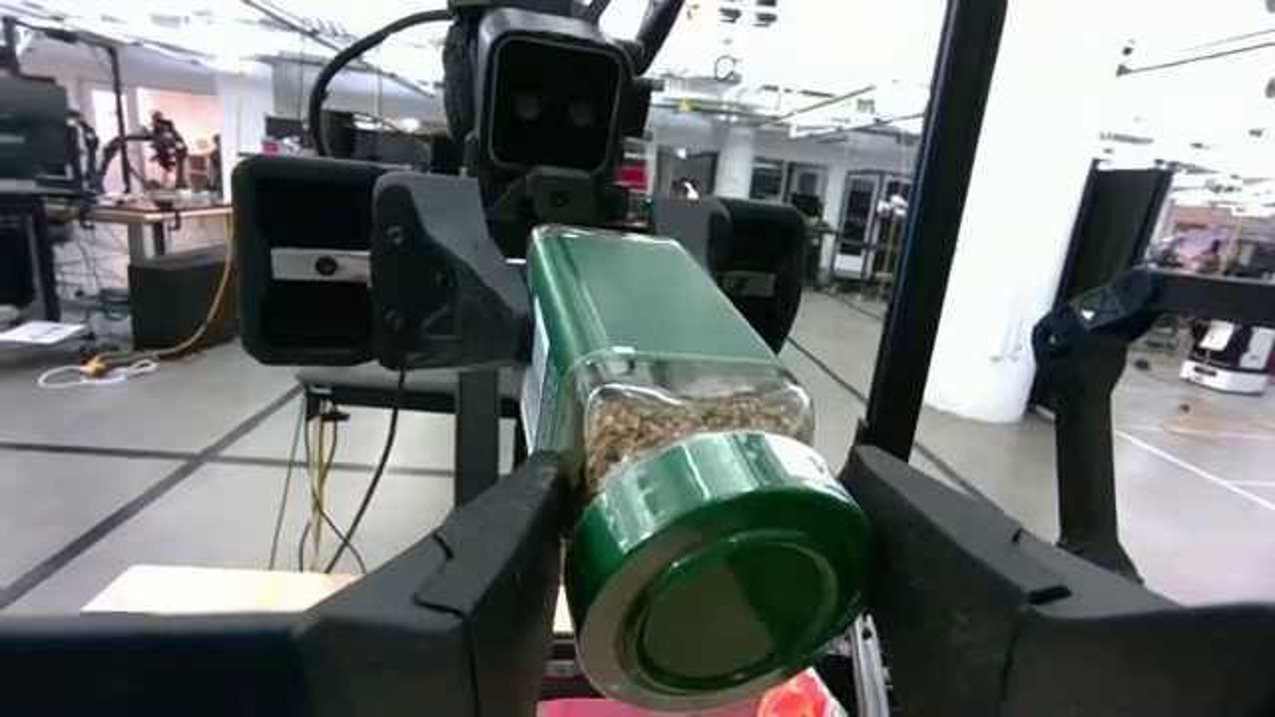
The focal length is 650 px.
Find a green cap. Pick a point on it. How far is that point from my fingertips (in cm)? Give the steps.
Where the fingertips would meet: at (703, 477), depth ≈ 11.0 cm
Green cap: at (720, 540), depth ≈ 8.0 cm
Ahead = object depth - fingertip depth = 8.0 - 11.0 = -3.0 cm
Right of the fingertips ≈ -0.1 cm
Down from the fingertips ≈ 0.3 cm
Total distance = √(ahead² + right² + down²) = √((-3.0)² + (-0.1)² + 0.3²) = 3.0 cm
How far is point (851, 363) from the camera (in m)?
4.70
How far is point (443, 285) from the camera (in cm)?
18.1
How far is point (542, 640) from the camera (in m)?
0.08
